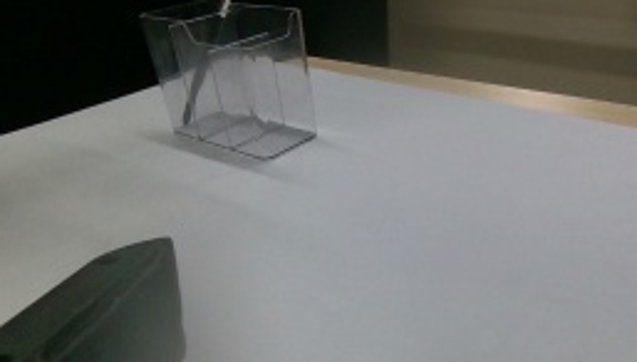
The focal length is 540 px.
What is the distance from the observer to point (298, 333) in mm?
246

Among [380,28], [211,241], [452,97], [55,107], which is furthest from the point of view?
[380,28]

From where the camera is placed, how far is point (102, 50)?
0.887 meters

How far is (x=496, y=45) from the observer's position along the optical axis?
5.191ft

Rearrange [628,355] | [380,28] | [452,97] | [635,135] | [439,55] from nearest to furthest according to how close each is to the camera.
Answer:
1. [628,355]
2. [635,135]
3. [452,97]
4. [380,28]
5. [439,55]

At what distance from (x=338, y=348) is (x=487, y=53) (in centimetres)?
154.1

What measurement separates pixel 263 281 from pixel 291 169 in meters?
0.132

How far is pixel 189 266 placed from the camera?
12.20 inches

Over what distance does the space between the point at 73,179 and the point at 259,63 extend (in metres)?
0.172

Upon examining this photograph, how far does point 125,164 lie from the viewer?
0.453 m

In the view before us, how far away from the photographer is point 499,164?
1.199 ft

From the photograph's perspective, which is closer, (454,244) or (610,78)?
(454,244)

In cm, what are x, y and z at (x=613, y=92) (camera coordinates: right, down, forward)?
(80.6, -24.4, 139.4)

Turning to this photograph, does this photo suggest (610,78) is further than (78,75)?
Yes

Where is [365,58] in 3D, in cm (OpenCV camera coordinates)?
(12.6, -31.3, 140.1)

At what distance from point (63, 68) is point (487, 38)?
46.31 inches

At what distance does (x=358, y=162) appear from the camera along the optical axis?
399 millimetres

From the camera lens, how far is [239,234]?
13.10 inches

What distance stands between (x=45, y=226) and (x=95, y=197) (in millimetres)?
41

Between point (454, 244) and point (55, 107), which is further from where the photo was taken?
point (55, 107)

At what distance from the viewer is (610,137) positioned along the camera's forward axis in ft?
1.238

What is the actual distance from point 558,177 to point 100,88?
2.478 ft

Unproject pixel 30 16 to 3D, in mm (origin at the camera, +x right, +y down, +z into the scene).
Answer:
(-386, -223, 810)
